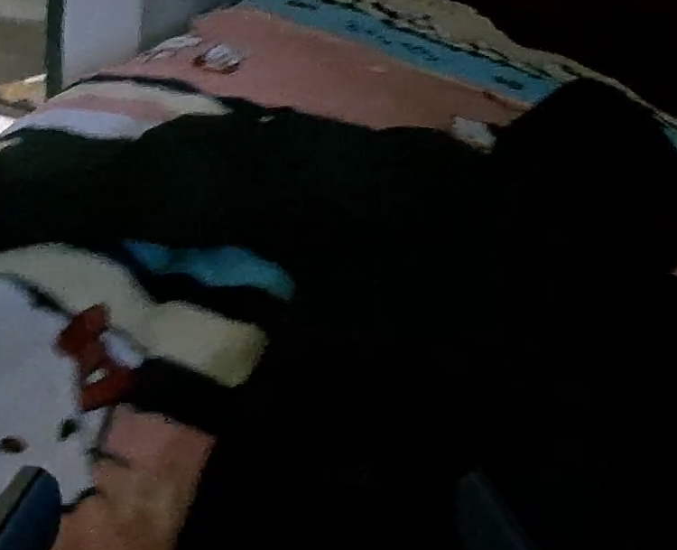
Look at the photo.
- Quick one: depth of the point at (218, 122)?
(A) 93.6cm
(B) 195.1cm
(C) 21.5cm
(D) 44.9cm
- (D) 44.9cm
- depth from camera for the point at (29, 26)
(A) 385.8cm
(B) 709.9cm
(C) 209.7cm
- (C) 209.7cm
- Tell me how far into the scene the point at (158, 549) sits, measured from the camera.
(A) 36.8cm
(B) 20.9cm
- (B) 20.9cm
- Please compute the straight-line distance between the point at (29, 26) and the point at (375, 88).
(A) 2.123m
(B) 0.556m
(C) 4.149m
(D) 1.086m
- (A) 2.123m
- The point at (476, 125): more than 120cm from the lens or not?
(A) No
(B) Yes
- (A) No
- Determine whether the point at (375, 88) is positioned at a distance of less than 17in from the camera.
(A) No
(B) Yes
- (A) No
